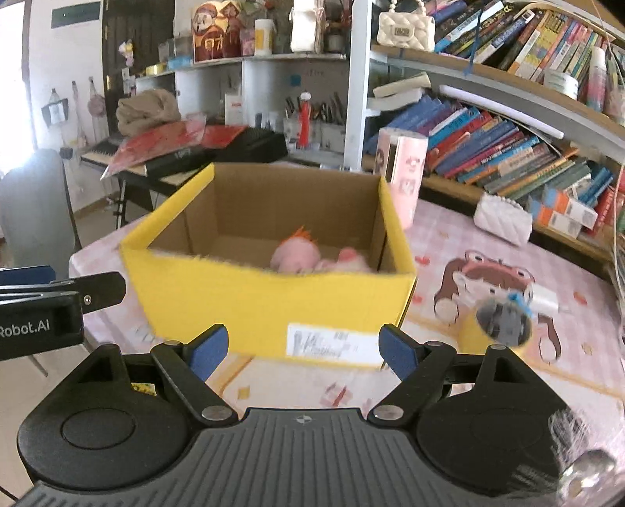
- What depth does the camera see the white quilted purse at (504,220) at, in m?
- 0.452 m
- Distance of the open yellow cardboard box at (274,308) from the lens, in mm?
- 224 mm
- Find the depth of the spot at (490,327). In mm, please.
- 256 mm
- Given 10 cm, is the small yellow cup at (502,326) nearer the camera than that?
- no
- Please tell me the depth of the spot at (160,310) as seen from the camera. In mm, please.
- 248 mm
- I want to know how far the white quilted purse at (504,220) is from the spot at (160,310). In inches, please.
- 22.4 in
